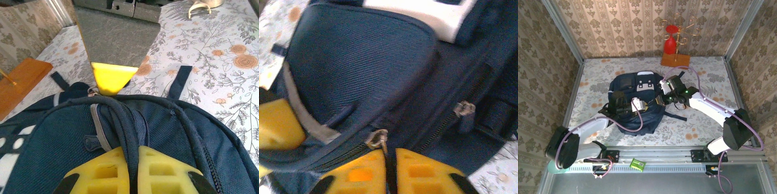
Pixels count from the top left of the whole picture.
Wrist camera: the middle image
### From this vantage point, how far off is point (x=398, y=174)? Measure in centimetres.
about 6.3 cm

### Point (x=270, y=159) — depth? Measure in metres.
about 0.097 m

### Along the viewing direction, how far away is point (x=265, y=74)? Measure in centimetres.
about 39.4 cm

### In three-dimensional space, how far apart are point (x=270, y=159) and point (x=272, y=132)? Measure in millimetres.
about 17 mm

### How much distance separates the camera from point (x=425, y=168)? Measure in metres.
about 0.071 m

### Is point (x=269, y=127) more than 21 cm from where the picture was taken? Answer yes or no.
no

